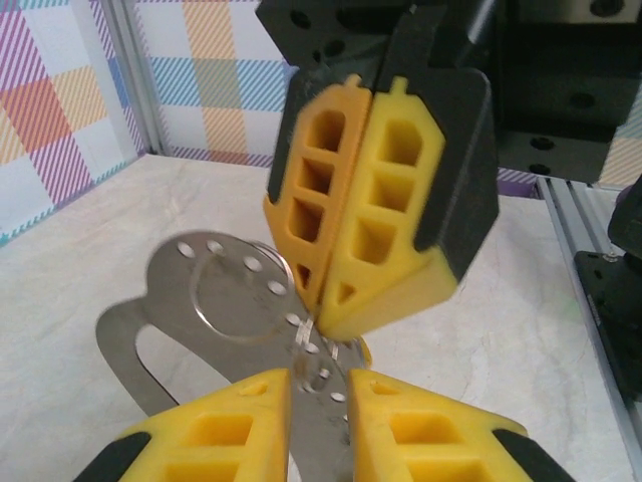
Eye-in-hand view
[INFO] closest between pixel (173, 161) and pixel (533, 321): pixel (533, 321)
[INFO] closest between pixel (520, 30) and pixel (227, 66): pixel (520, 30)
[INFO] closest between pixel (191, 355) and pixel (300, 67): pixel (300, 67)
